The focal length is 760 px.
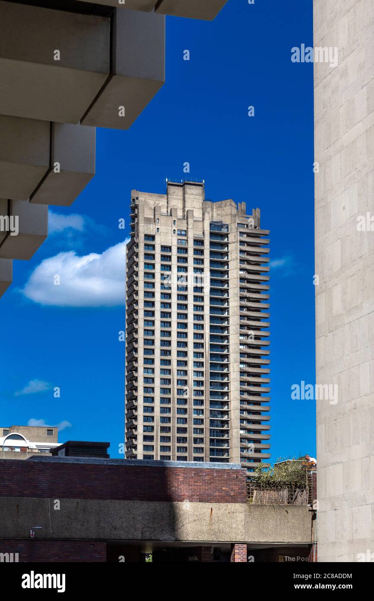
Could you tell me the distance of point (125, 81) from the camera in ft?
18.6

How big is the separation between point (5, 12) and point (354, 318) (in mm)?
14665

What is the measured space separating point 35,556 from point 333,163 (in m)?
25.6

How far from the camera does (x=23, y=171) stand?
7.17m

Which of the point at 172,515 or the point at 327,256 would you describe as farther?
the point at 172,515

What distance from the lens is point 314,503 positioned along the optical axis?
1683 inches

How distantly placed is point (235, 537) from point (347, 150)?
26.9 m

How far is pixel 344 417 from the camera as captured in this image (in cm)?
1889

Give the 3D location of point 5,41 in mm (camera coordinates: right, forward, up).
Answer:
(-1291, 5379, 1838)

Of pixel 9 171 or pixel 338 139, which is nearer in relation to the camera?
pixel 9 171

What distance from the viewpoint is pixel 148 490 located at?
39.8 metres

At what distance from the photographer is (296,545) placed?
140 feet

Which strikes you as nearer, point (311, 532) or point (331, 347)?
point (331, 347)

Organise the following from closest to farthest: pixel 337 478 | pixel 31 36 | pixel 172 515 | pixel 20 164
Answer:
pixel 31 36
pixel 20 164
pixel 337 478
pixel 172 515

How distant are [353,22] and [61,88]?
1587 centimetres

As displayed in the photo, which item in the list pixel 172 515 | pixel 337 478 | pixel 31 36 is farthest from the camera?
pixel 172 515

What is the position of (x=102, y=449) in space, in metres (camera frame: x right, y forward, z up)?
(-5.88, 52.44, -10.31)

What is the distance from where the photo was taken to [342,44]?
20.3 m

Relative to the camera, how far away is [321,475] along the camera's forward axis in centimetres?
1989

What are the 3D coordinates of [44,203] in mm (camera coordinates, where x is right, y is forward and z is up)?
(-1547, 8227, 1050)

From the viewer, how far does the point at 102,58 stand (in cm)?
564

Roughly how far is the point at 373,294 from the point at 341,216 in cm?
278

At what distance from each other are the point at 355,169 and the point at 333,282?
2960mm
